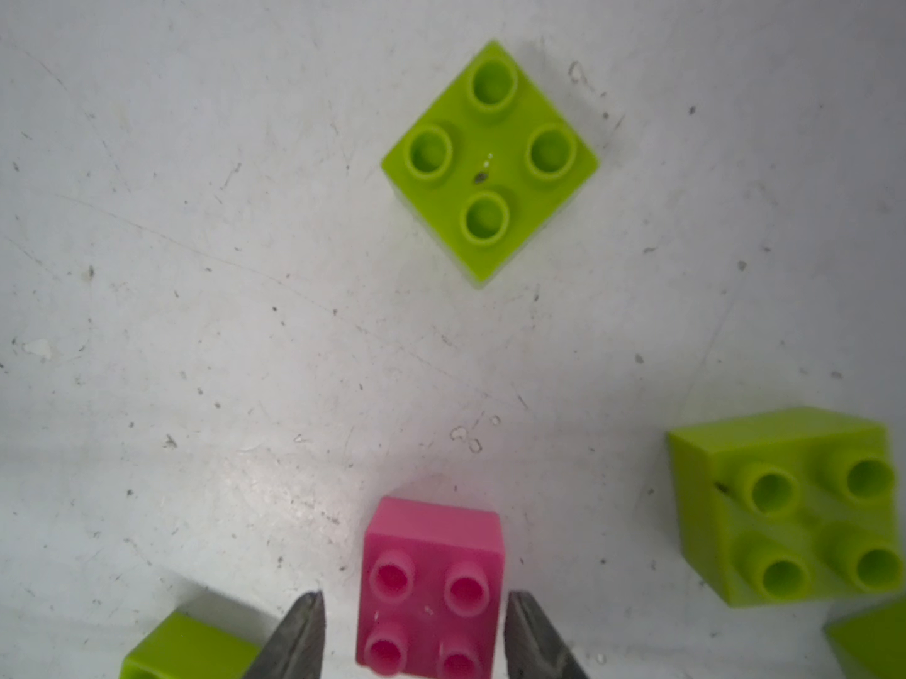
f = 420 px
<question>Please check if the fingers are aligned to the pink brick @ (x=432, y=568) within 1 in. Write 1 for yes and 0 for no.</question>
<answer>1</answer>
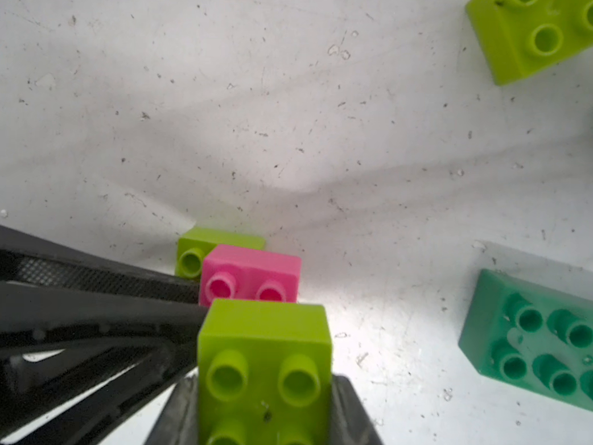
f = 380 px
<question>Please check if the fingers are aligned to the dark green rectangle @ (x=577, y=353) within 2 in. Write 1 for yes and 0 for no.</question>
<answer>0</answer>
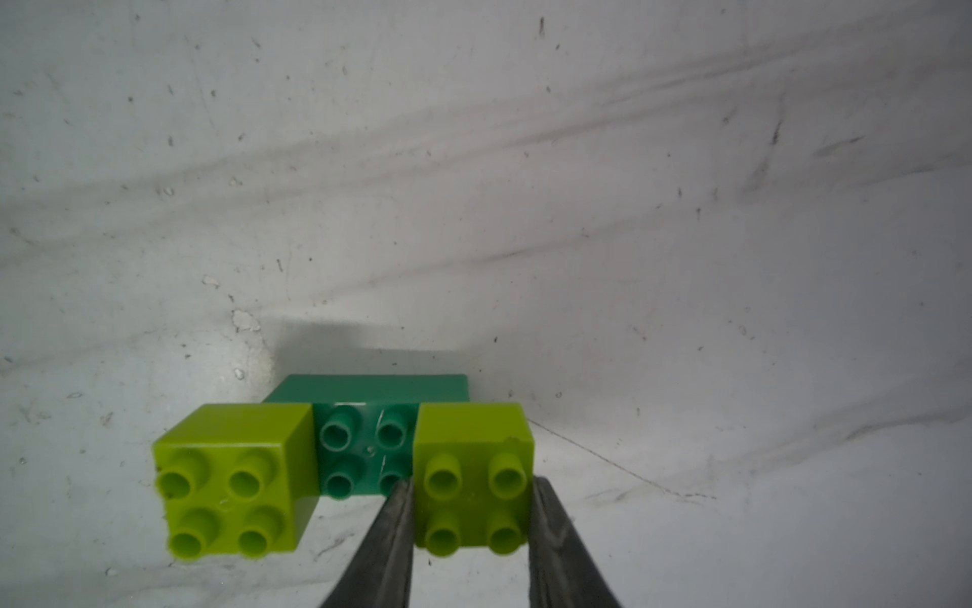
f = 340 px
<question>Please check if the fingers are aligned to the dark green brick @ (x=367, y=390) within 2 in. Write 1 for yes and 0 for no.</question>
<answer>1</answer>
